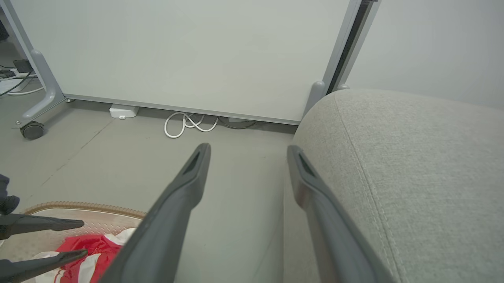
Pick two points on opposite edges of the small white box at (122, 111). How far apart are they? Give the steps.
Actual size ~ 10.0 cm
Endpoints: (109, 110), (136, 113)
Apparent size = sqrt((136 - 109)**2 + (113 - 110)**2) = 27 px
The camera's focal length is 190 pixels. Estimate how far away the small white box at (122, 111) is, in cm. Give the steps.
Depth = focal length * actual size / apparent size = 190 * 10.0 / 27 = 70.4 cm
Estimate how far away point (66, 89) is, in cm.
69.9
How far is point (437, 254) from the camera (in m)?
0.13
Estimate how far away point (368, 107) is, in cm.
28.4
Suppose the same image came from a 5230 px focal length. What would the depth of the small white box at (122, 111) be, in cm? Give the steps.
Depth = focal length * actual size / apparent size = 5230 * 10.0 / 27 = 1937.0 cm
